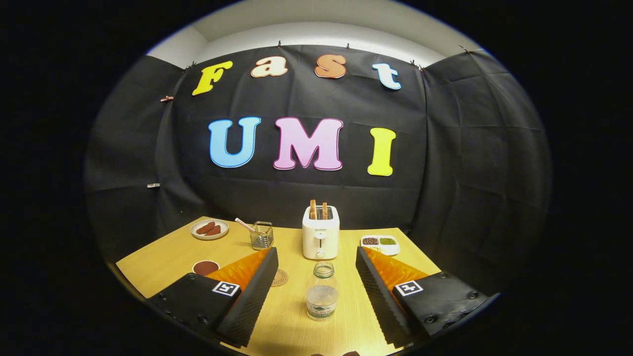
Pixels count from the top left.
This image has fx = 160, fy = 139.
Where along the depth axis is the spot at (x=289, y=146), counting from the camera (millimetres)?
756 millimetres
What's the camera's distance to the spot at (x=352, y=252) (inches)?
21.6 inches
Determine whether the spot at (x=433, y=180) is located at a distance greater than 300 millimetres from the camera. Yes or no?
Yes
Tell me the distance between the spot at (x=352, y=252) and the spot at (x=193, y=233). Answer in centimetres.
67.8 centimetres
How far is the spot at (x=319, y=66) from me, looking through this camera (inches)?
28.9 inches
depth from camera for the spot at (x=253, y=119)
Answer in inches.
28.7 inches
